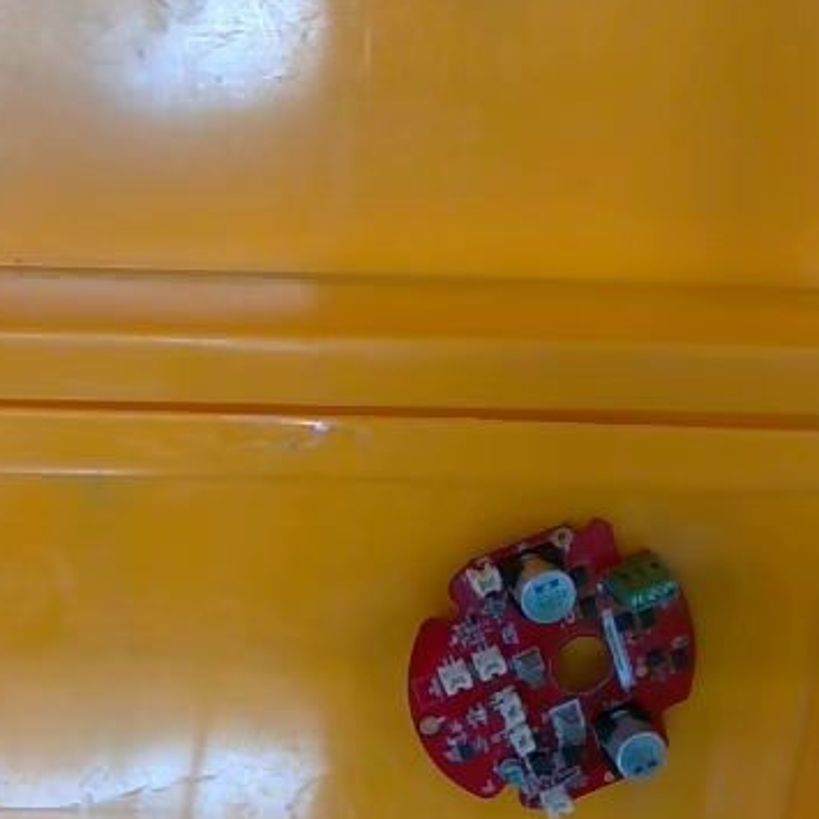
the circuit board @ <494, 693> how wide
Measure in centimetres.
9.1 cm
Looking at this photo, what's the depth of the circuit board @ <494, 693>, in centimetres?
27.1 cm
